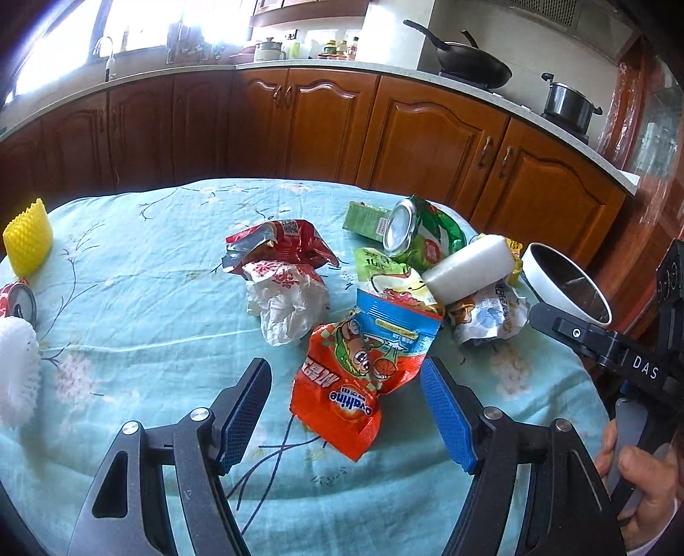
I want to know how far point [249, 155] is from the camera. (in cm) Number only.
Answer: 120
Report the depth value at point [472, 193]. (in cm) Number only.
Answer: 76
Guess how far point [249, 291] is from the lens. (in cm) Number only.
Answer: 18
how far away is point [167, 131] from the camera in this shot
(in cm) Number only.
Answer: 91
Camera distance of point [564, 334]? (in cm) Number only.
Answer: 13
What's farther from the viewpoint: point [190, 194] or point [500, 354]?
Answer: point [190, 194]
